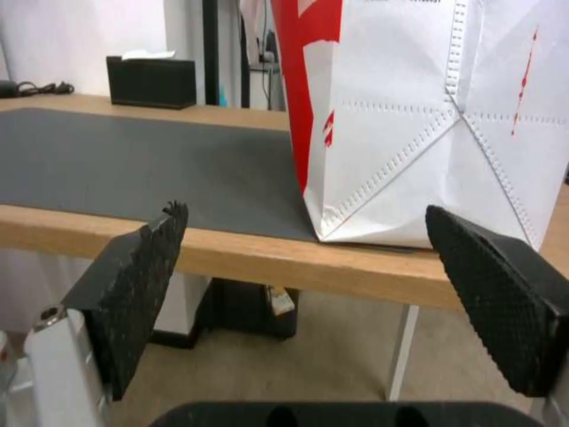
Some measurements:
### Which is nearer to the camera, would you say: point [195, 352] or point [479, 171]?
Point [479, 171]

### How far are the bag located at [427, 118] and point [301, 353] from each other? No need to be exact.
111 centimeters

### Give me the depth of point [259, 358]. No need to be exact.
120 centimeters

